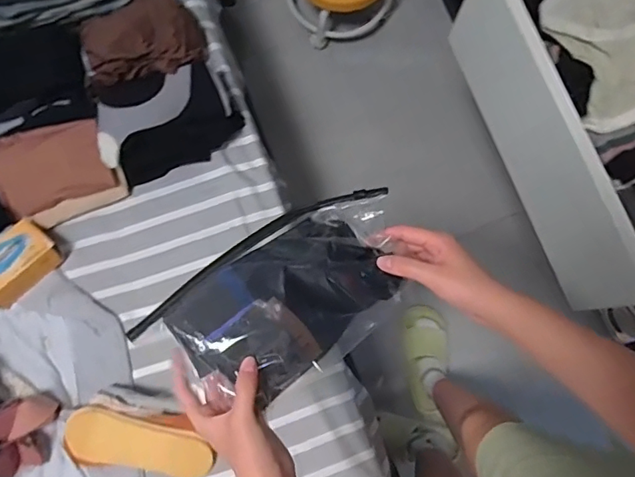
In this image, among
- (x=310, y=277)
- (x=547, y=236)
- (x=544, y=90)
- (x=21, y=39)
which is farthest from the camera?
(x=21, y=39)

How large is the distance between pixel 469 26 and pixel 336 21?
0.708m

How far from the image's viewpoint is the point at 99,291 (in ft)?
2.555

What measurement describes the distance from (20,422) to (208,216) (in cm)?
37.8

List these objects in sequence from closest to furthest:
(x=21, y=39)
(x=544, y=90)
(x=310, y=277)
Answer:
(x=310, y=277)
(x=544, y=90)
(x=21, y=39)

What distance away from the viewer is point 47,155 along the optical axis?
73.9 cm

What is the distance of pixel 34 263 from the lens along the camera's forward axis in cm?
74.8

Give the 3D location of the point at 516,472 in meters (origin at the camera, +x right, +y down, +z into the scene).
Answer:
(0.240, 0.282, 0.605)

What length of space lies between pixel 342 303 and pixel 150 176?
1.617 ft

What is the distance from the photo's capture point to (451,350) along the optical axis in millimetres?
1171

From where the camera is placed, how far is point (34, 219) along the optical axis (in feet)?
2.560

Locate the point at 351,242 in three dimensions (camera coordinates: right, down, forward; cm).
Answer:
(3.0, 0.4, 45.2)

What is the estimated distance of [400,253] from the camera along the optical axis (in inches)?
18.57

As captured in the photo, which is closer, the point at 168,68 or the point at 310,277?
the point at 310,277

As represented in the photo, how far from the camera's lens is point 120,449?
714mm

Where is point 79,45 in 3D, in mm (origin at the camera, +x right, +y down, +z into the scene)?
(-381, -309, 808)

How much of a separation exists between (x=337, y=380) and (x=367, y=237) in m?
0.393

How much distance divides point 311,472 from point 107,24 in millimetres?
741

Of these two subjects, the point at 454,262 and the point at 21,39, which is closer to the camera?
the point at 454,262

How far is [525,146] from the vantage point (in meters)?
0.695

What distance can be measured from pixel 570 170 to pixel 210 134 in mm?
534

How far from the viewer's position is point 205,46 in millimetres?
865
